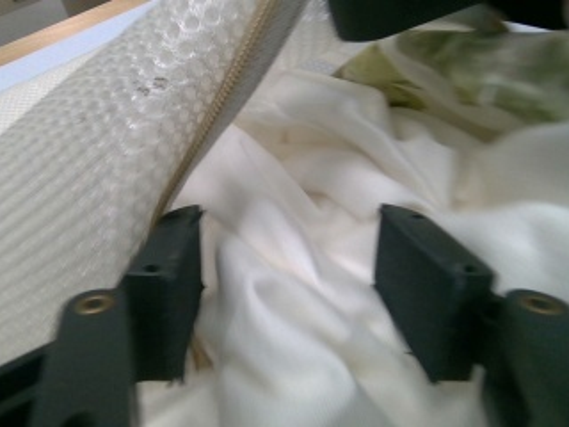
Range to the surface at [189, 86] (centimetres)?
The surface at [189, 86] sits about 9.0 centimetres away.

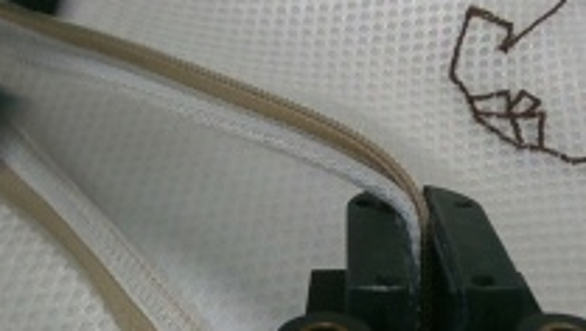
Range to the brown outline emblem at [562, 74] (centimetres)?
The brown outline emblem at [562, 74] sits about 16.2 centimetres away.

